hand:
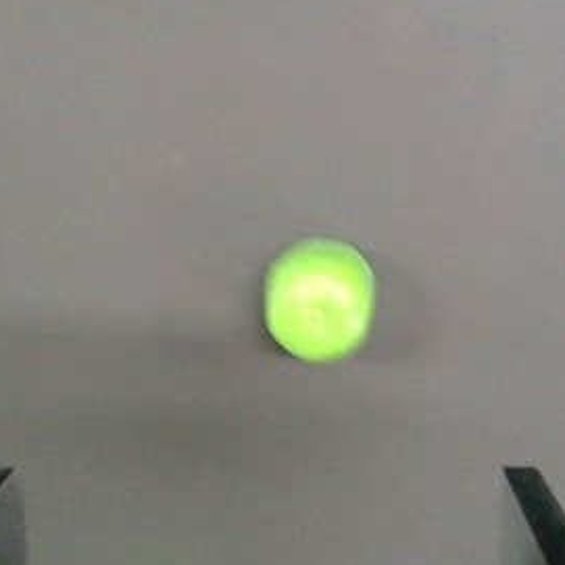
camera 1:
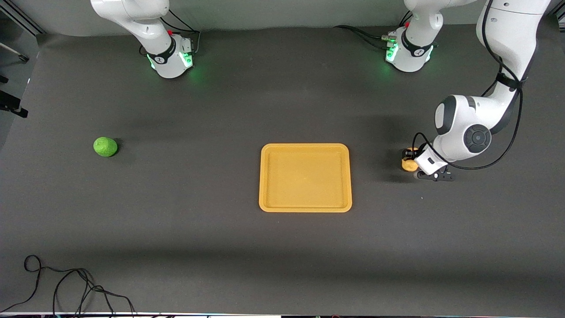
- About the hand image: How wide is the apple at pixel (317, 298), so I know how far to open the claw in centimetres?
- Probably around 7.0 centimetres.
